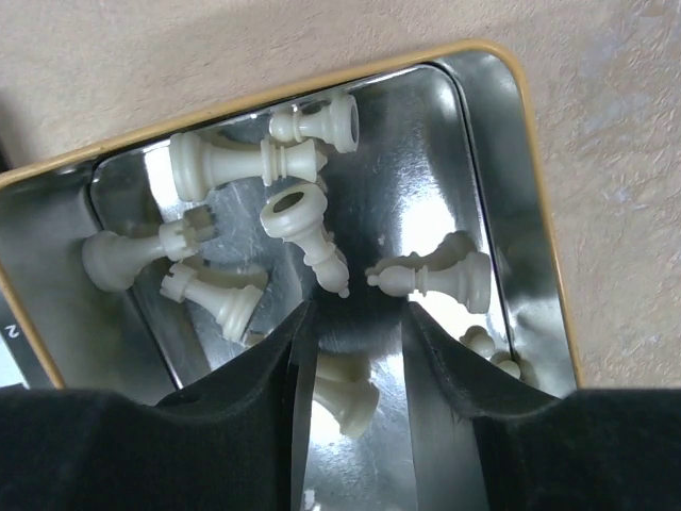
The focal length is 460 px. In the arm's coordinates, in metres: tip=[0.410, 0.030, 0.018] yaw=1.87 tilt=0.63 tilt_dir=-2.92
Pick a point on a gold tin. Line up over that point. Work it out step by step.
Gold tin: at (542, 213)
Going straight down, the gripper lands at: (358, 305)
Error right in the image ≈ 0.038 m
Error up in the image ≈ 0.038 m
Image right, in the arm's axes = (cos(yaw), sin(yaw)) = (cos(1.87), sin(1.87)) = (-0.295, 0.956)
Image up, in the arm's axes = (-sin(yaw), cos(yaw)) = (-0.956, -0.295)
Move = error right · image right + error up · image up = 0.038 · (-0.295, 0.956) + 0.038 · (-0.956, -0.295) = (-0.048, 0.025) m
Target = tip + move = (0.410, 0.030) + (-0.048, 0.025) = (0.362, 0.055) m
Length of the move = √((-0.048)² + 0.025²) = 0.054 m
Lined up to begin with (within 0.02 m)? 0.054 ≥ 0.02, so no
